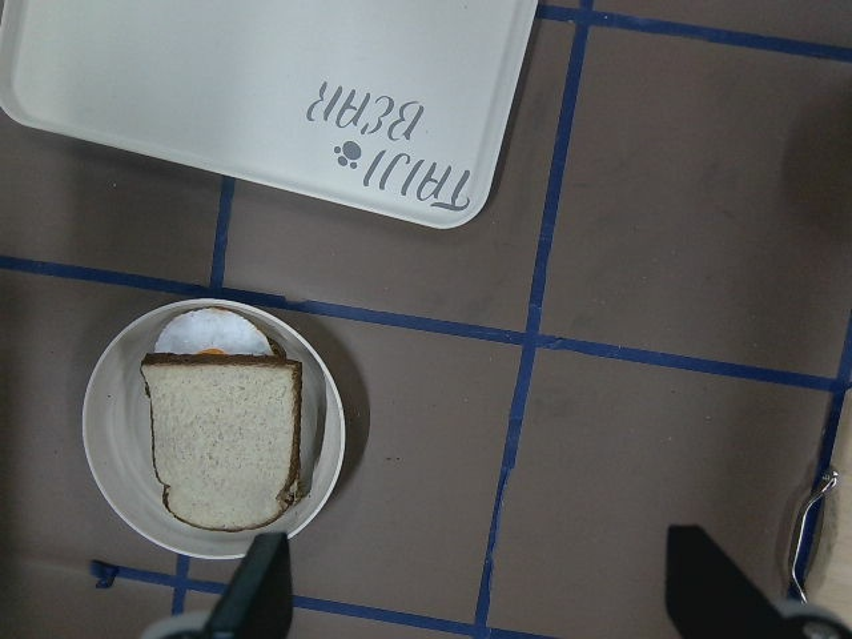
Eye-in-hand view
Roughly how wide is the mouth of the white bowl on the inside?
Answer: roughly 192 millimetres
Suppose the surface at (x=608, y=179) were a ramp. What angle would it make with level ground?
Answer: roughly 0°
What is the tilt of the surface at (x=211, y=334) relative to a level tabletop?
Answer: roughly 3°
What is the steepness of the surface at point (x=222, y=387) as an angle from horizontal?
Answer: roughly 14°
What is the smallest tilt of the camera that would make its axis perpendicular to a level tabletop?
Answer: roughly 6°
